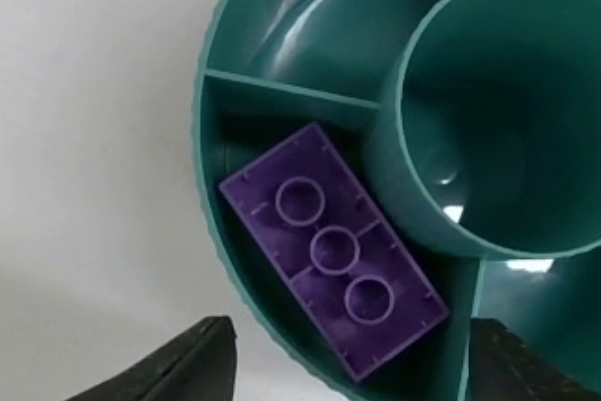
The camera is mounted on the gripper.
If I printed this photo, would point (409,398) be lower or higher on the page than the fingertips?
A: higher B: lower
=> B
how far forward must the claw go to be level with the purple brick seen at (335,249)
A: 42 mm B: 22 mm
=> A
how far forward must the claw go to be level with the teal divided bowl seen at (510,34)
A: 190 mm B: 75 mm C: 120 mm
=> B
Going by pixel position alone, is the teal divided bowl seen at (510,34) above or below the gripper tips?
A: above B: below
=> A
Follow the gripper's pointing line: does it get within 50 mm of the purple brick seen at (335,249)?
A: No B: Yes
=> B
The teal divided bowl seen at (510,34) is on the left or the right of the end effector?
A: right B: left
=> A
